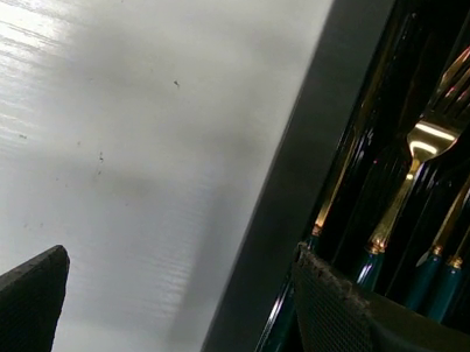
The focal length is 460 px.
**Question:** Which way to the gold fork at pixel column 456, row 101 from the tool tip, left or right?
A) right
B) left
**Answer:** A

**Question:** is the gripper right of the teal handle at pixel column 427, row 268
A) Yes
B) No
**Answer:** B

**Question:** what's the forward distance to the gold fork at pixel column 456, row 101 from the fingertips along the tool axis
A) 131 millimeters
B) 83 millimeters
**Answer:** B

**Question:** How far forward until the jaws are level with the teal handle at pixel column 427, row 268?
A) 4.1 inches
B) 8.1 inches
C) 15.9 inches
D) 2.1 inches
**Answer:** D

